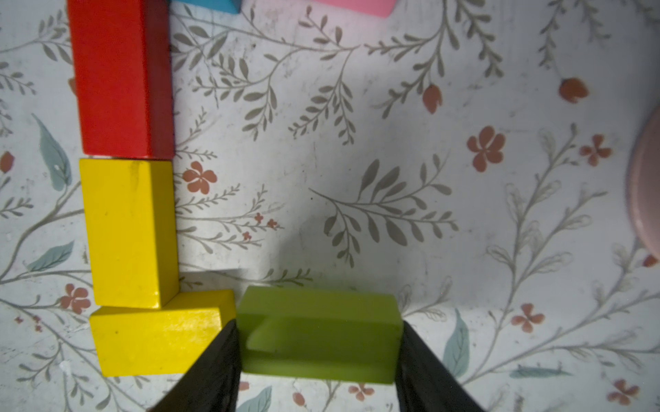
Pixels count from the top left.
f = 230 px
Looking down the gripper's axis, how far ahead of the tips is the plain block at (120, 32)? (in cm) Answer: 4.1 centimeters.
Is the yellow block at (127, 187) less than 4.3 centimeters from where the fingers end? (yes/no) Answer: No.
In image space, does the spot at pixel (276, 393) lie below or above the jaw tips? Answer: Below.
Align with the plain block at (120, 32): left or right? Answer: Left.
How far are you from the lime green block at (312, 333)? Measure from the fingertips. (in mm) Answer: 15 millimeters.
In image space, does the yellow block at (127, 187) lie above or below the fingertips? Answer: Above.
